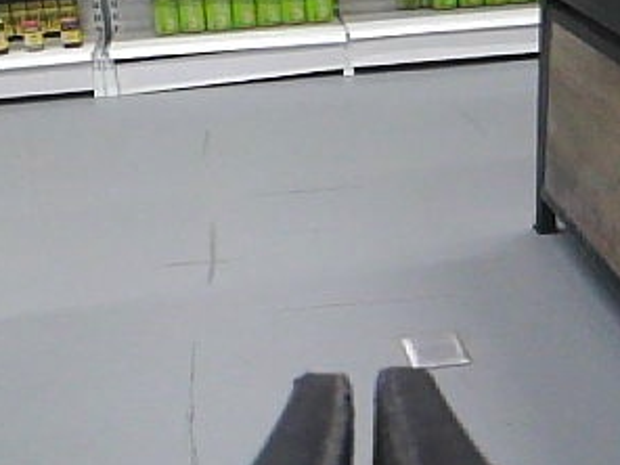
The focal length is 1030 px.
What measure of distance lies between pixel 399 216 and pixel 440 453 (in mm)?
2613

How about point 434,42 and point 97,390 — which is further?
point 434,42

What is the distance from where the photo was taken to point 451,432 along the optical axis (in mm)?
99

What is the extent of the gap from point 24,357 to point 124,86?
78.70 inches

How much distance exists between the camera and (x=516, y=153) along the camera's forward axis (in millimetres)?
3092

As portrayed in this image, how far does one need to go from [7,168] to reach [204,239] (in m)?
0.939

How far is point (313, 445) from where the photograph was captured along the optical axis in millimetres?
98

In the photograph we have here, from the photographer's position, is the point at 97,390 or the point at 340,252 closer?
the point at 97,390

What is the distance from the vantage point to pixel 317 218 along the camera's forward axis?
2.725m

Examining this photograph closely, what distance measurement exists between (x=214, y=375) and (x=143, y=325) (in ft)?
0.930

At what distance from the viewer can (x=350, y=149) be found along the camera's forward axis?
3213 mm

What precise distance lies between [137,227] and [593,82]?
129.1cm

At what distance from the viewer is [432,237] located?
255.9 cm

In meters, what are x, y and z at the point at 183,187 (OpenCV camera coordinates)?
(-0.367, -0.132, 3.025)

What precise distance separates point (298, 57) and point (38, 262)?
1.712 metres

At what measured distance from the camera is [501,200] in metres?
2.754

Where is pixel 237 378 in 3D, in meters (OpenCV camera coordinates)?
(-0.138, 0.280, 2.021)

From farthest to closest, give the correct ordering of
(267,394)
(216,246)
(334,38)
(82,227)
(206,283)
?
(334,38)
(82,227)
(216,246)
(206,283)
(267,394)

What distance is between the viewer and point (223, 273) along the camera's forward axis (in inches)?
96.85

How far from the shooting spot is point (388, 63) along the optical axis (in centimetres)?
404.1

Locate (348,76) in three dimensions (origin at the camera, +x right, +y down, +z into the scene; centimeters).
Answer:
(15.0, -60.8, 400.4)

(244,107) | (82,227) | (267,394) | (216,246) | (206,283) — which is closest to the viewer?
(267,394)

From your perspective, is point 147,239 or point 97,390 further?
point 147,239
